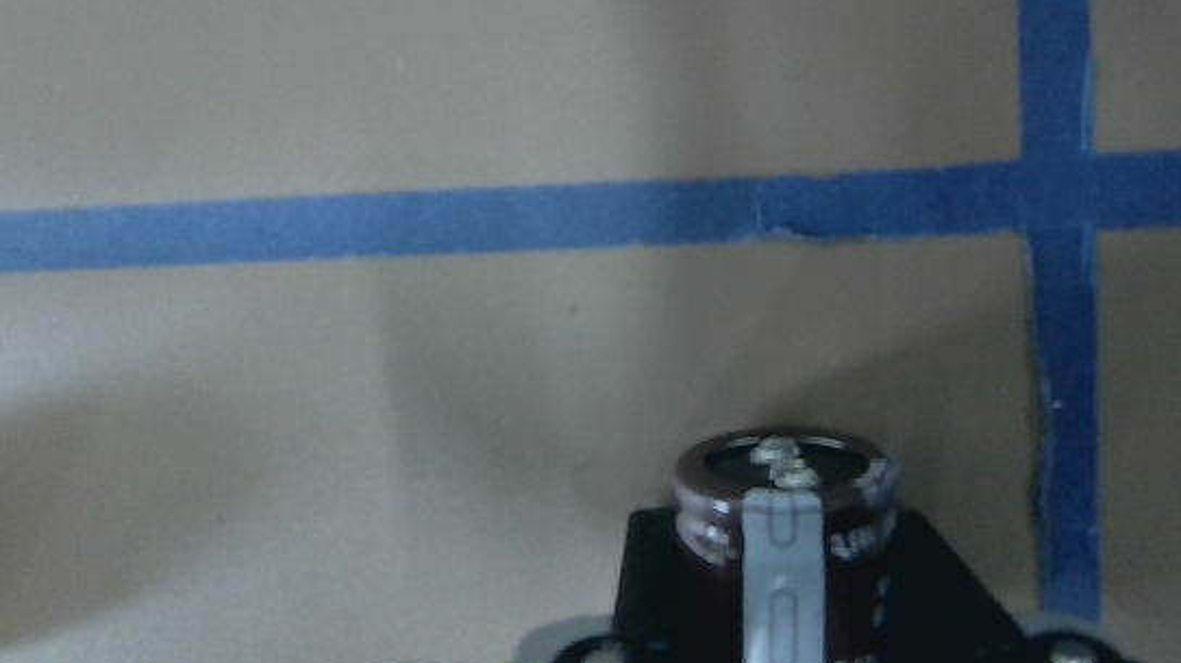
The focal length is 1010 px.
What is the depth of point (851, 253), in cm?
14.7
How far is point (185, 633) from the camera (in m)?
0.164
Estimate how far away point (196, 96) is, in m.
0.154
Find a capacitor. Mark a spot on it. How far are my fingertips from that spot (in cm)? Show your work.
Where the fingertips would meet: pixel (780, 571), depth ≈ 16.0 cm
Capacitor: pixel (786, 509), depth ≈ 12.6 cm
Forward = object depth - fingertip depth = 12.6 - 16.0 = -3.4 cm
Right of the fingertips ≈ -0.2 cm
Down from the fingertips ≈ -2.0 cm
Distance = sqrt(forward^2 + right^2 + down^2) = sqrt((-3.4)^2 + (-0.2)^2 + (-2.0)^2) = 3.9 cm
